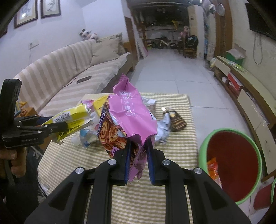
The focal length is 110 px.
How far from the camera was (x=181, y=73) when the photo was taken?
5.518 feet

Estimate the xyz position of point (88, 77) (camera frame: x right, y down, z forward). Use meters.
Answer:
(-0.523, -0.412, 0.982)

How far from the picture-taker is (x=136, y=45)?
2159 millimetres

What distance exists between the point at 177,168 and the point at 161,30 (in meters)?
4.949

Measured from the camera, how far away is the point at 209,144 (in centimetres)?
23.7

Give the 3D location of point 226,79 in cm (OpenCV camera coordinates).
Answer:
(132.1, -54.4, 111.0)

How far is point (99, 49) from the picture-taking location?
1.377 m

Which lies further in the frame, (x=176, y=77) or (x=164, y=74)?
(x=164, y=74)

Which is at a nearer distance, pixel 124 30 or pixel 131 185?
pixel 131 185

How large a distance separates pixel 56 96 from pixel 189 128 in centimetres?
117.6

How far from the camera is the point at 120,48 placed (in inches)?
58.74

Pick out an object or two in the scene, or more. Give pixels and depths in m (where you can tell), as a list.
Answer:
- pink pastry bag (127, 117): 0.116 m
- red-lined bin (231, 163)

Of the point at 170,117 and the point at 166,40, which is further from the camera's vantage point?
the point at 166,40

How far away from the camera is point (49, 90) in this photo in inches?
31.60

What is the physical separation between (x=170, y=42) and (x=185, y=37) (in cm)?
168.3

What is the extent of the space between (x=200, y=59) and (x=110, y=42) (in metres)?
2.461

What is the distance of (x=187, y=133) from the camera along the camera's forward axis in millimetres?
301

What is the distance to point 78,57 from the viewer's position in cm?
116.7
